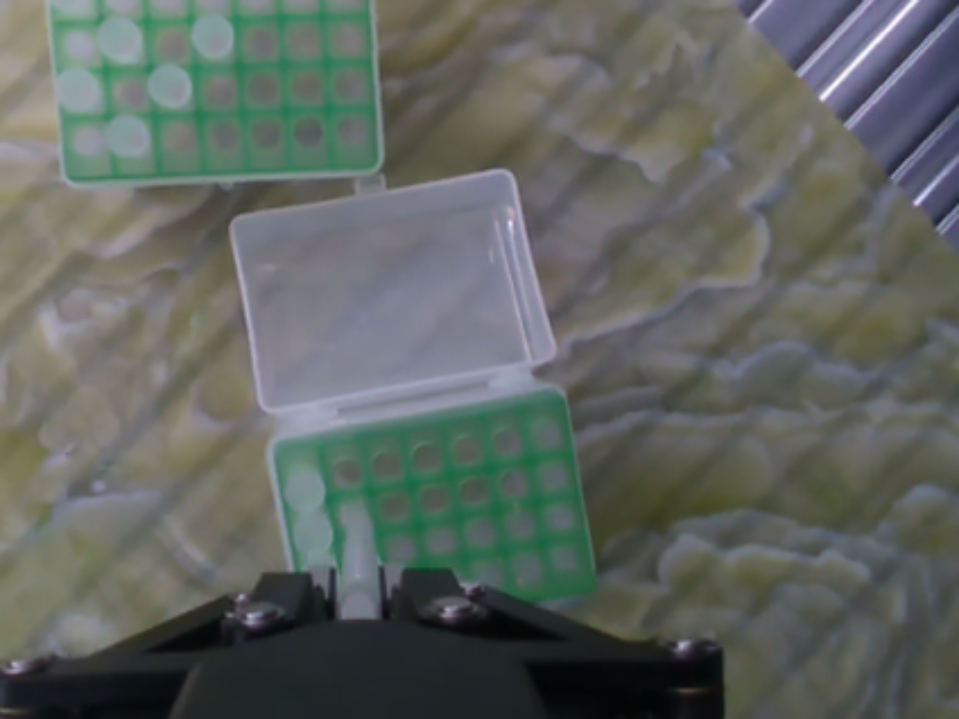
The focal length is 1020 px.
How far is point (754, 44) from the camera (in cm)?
54.7
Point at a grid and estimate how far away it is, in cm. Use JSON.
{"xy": [216, 50], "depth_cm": 38.0}
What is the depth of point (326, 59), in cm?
39.5
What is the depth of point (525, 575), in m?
0.42
